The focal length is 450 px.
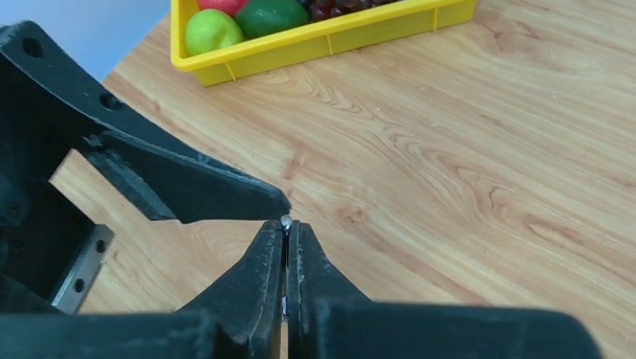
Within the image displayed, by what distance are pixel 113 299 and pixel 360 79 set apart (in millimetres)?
373

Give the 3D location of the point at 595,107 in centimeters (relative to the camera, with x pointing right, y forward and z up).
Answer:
(28.1, 47.5, 7.4)

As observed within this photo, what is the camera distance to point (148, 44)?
0.627m

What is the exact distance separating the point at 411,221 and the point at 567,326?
42.5 centimetres

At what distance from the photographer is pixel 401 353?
3.3cm

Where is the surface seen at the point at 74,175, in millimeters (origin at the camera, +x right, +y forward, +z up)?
(-308, 546, 5)

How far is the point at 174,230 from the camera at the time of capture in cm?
48.9

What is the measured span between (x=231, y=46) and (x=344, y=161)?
0.610ft

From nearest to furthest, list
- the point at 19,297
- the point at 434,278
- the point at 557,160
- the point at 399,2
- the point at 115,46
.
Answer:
the point at 19,297, the point at 434,278, the point at 557,160, the point at 399,2, the point at 115,46

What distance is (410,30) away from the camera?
1.777ft

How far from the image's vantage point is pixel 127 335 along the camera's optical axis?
1.27 inches

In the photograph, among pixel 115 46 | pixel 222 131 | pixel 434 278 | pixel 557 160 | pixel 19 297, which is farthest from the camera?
pixel 115 46

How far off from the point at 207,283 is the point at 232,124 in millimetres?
193

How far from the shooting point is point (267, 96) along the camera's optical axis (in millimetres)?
549

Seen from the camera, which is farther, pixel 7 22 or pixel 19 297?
pixel 7 22

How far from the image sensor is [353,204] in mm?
470

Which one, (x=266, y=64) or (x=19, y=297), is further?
(x=266, y=64)

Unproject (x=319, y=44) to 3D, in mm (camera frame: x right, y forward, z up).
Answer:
(0, 532, 160)

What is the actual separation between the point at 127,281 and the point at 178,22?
317mm

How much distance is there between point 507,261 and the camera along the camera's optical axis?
42.2cm

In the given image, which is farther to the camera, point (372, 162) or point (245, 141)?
point (245, 141)

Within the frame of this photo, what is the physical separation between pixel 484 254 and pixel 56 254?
36.3 centimetres

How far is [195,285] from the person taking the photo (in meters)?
0.458
